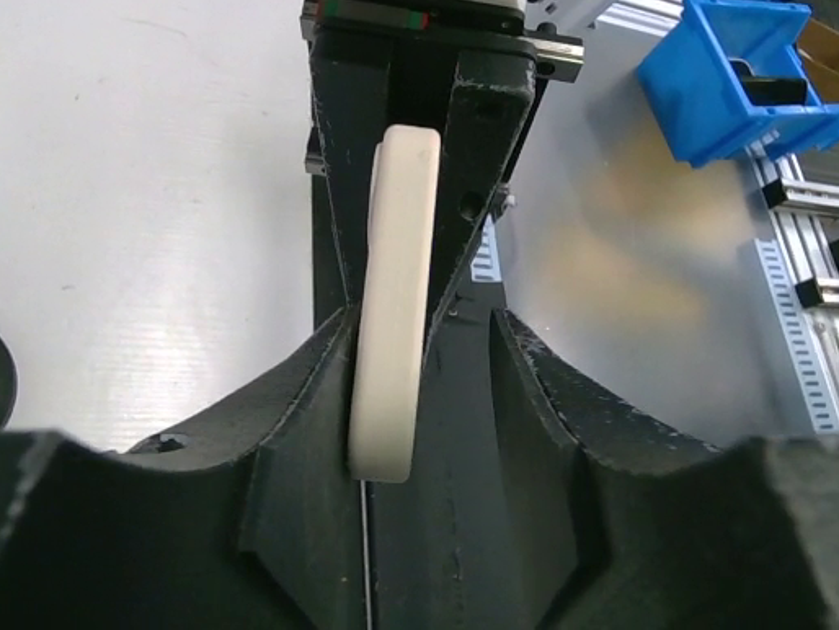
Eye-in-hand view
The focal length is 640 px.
Operator: Could you tell me the width of the phone in m?
Robot: Around 0.013 m.
Operator: How far does the phone extend at its longest in m?
Robot: Around 0.071 m.
Operator: Range to the phone in m?
Robot: Around 0.125 m.
